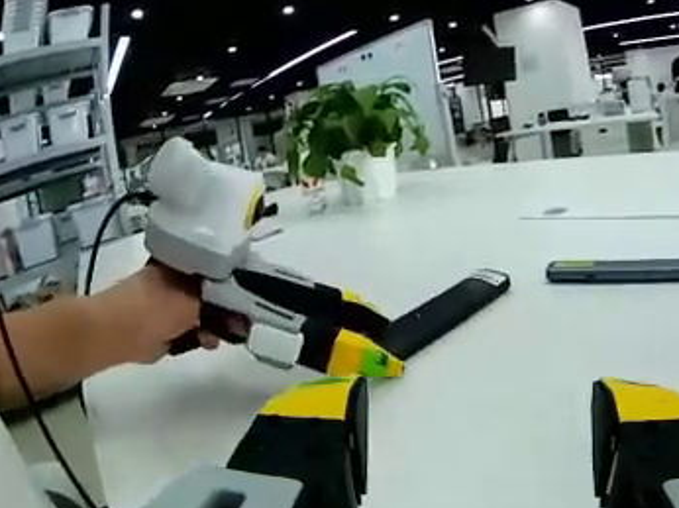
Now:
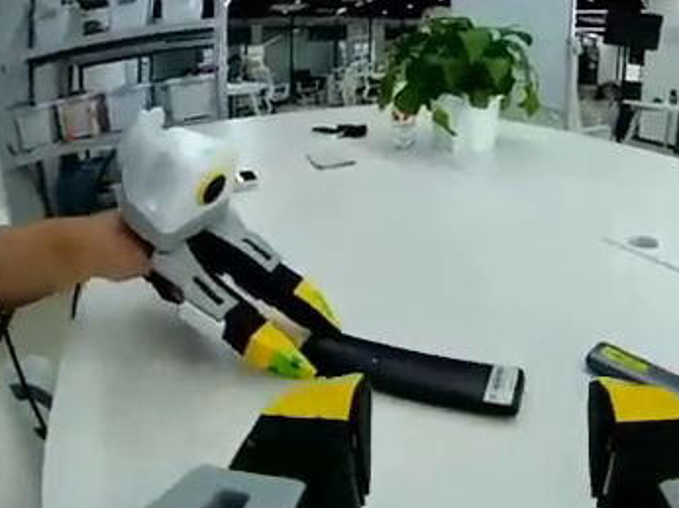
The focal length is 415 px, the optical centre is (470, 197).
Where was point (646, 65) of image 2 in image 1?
[508, 97]
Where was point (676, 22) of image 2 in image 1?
[528, 49]
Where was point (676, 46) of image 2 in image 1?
[533, 71]
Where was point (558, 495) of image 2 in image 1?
[573, 346]
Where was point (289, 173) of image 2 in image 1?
hidden
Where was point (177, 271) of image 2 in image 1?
moved
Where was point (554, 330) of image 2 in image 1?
[511, 272]
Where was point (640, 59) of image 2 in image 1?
[502, 93]
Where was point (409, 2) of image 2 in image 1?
[270, 93]
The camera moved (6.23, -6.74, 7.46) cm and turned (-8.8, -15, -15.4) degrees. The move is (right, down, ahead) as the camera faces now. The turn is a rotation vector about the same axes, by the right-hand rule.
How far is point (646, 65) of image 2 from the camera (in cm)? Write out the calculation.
In image 1: (508, 97)
Lens distortion: too large to triangulate
Depth by eye ≈ 521.5 cm
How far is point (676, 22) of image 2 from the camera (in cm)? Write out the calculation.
In image 1: (528, 49)
Lens distortion: too large to triangulate
Depth by eye ≈ 478.1 cm
